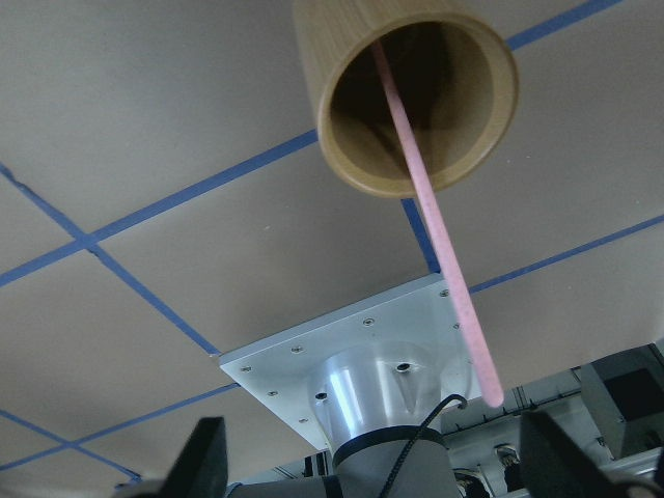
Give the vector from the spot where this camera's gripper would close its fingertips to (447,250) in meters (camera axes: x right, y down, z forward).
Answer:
(0.036, -0.057, 0.041)

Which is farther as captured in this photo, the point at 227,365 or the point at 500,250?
the point at 227,365

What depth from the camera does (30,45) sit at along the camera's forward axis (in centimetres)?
27.3

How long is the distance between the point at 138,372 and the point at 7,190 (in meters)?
0.242

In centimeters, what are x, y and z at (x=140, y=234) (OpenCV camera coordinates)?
(-15.2, -1.1, 38.0)

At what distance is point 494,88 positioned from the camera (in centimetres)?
20.1

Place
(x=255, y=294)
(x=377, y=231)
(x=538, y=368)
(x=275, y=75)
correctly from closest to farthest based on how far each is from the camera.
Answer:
(x=275, y=75) → (x=377, y=231) → (x=255, y=294) → (x=538, y=368)

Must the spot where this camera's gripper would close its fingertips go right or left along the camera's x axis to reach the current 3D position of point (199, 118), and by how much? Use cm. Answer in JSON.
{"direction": "left", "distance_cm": 10.1}

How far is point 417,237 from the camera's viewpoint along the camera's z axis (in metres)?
0.426

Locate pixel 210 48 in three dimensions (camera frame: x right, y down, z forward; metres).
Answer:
(-0.075, -0.121, 0.290)

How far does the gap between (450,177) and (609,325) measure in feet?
1.527

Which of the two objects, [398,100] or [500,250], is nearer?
[398,100]

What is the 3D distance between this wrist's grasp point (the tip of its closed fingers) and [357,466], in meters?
0.336

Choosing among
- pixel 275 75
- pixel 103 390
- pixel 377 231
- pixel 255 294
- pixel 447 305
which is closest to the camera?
pixel 275 75

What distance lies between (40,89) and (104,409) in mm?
384

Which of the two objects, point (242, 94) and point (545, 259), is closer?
point (242, 94)

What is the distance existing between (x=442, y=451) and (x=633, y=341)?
318 mm

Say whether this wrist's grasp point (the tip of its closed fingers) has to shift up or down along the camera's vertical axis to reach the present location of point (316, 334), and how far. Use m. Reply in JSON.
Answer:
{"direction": "down", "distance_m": 0.028}

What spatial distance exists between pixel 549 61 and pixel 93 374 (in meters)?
0.499

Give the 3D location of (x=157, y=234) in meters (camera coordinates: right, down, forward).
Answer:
(-0.140, -0.011, 0.382)

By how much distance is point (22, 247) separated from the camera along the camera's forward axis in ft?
1.215

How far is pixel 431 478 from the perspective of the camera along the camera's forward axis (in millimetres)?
436

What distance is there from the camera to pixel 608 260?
48.9 centimetres

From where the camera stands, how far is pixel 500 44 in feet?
0.584

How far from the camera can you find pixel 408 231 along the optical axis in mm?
420

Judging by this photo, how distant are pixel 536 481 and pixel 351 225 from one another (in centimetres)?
28.8

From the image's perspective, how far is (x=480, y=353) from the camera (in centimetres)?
18.3
